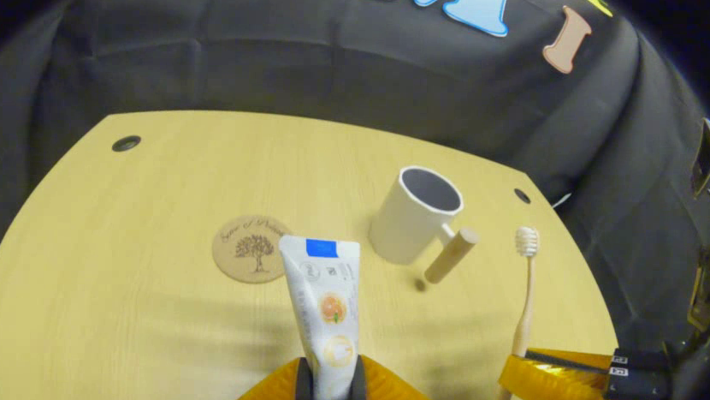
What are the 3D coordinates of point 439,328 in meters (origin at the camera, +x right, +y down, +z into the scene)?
(0.099, 0.159, 0.266)

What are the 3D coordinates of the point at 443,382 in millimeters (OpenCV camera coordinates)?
(99, 206, 212)

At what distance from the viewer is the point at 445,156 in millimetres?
625

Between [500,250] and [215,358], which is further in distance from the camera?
[500,250]

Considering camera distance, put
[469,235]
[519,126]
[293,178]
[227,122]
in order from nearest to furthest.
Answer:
[469,235]
[293,178]
[227,122]
[519,126]

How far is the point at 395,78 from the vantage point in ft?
1.90

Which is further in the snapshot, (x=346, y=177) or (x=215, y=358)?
(x=346, y=177)

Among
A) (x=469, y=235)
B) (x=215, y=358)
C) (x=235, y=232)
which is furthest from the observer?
(x=235, y=232)

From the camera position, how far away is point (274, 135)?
19.47 inches

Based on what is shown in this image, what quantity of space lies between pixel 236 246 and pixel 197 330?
11.8 centimetres

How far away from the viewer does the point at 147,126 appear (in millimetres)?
445

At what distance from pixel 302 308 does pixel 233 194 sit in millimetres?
291

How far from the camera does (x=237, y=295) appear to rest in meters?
0.24

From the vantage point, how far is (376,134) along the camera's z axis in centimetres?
61.0

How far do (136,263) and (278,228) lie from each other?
17.9 centimetres

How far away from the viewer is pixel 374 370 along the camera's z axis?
0.363 ft

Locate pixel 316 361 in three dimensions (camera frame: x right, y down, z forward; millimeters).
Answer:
(-16, 77, 97)

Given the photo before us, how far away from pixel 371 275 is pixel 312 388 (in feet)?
0.70

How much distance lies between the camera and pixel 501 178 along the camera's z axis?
64.1cm

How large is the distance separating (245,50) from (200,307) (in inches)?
23.20

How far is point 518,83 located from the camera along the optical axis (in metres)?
0.54

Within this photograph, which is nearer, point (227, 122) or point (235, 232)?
point (235, 232)

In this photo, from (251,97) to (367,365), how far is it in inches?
25.51
